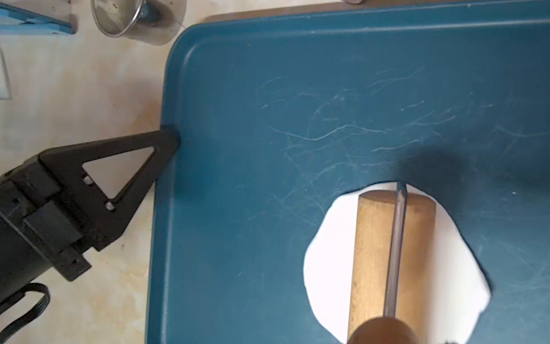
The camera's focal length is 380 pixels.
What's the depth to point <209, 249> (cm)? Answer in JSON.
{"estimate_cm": 31.2}

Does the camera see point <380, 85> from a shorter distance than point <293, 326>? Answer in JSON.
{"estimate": true}

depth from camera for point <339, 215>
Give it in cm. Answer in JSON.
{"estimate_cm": 23.1}

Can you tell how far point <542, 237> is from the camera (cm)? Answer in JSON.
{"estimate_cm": 15.7}

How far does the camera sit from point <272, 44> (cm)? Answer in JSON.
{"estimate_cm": 27.3}

